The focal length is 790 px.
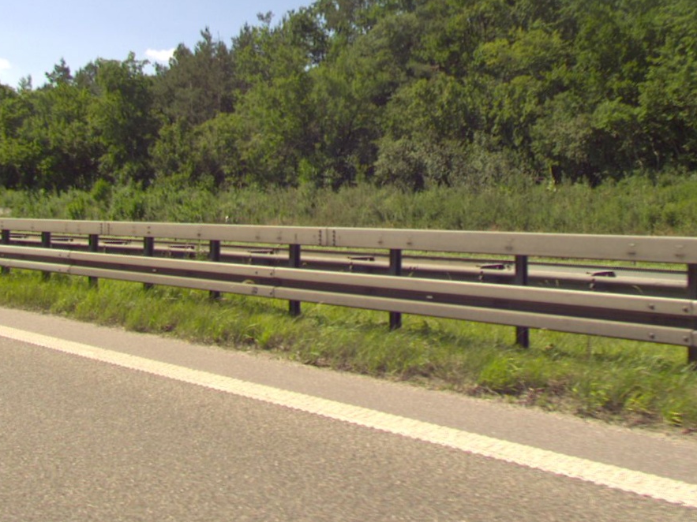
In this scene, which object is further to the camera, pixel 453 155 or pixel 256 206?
pixel 256 206

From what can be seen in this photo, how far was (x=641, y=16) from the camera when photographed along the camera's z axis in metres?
33.1

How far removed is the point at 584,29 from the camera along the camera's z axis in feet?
135

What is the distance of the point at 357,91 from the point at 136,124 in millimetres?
21832

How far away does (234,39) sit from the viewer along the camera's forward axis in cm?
6318

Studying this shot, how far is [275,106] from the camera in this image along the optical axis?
4410 cm

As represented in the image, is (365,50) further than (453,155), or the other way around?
(365,50)

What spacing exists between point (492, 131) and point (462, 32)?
262 inches

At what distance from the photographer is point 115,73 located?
56.0 metres

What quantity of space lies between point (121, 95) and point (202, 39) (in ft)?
41.0

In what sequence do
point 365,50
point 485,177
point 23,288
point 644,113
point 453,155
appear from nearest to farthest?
1. point 23,288
2. point 644,113
3. point 485,177
4. point 453,155
5. point 365,50

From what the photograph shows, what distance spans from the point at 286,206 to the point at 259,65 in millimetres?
19887

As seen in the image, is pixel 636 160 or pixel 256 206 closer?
pixel 636 160

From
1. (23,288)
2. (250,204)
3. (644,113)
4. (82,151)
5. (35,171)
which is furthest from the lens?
(35,171)

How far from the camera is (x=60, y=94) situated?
6406 centimetres

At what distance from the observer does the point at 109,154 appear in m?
60.4

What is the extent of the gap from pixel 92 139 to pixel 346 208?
2818cm

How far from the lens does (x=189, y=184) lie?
5132 centimetres

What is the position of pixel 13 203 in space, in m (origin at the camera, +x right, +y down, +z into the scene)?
(-26.80, -4.43, 61.81)

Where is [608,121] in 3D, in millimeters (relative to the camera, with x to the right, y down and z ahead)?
(10502, -5490, 31864)

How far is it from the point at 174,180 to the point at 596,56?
26.8 metres

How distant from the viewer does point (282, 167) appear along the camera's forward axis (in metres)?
46.5

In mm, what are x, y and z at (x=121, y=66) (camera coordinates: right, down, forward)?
(-16605, -13740, 55804)
